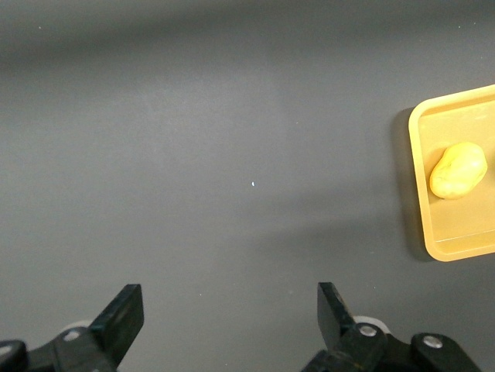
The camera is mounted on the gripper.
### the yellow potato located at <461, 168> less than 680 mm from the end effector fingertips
yes

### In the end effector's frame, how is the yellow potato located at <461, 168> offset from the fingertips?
right by 331 mm, up by 68 mm, forward by 294 mm

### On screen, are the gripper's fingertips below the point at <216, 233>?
yes

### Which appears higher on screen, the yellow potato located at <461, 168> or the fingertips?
the yellow potato located at <461, 168>

